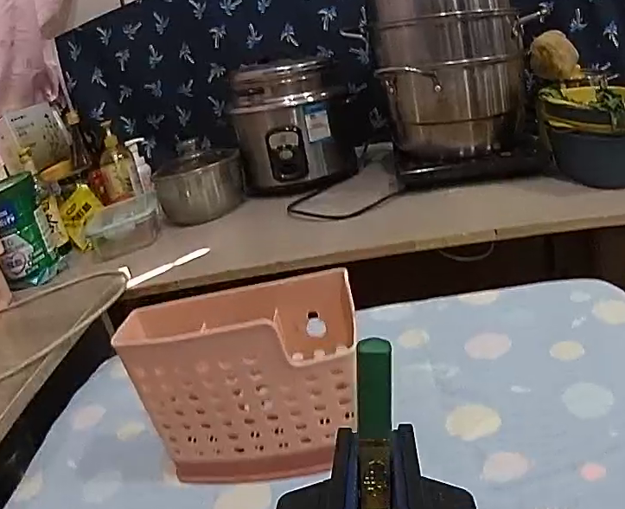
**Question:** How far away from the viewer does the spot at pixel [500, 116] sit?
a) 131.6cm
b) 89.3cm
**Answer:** b)

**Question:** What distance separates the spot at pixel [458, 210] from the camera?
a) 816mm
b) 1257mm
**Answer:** a)

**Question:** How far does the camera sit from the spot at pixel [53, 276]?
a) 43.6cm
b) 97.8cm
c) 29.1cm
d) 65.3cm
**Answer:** b)

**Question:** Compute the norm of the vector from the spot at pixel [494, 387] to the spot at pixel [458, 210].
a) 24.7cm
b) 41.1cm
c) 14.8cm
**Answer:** b)

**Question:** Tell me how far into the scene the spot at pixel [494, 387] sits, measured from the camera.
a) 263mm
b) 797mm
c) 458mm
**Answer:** c)

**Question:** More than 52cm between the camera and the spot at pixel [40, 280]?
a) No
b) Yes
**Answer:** b)

